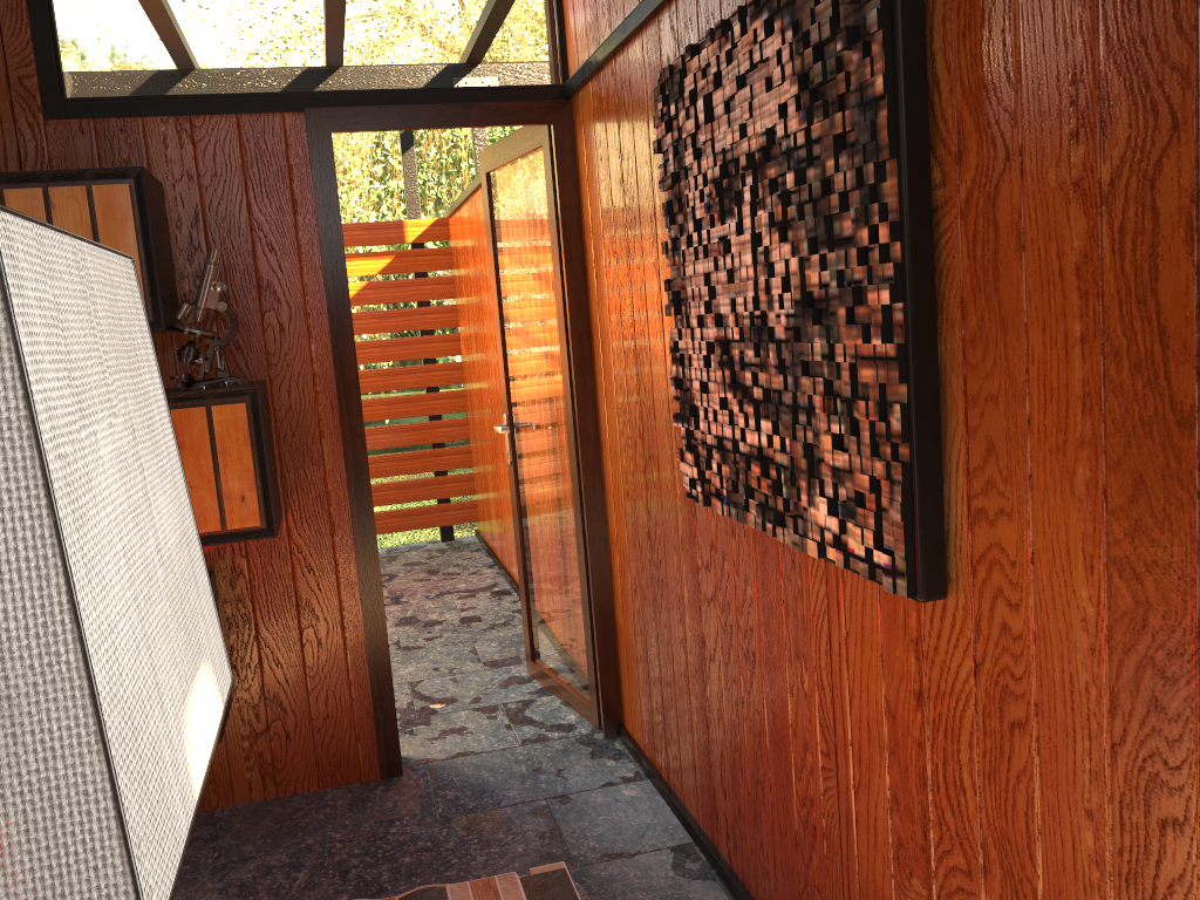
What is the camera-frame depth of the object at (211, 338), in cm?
263.4
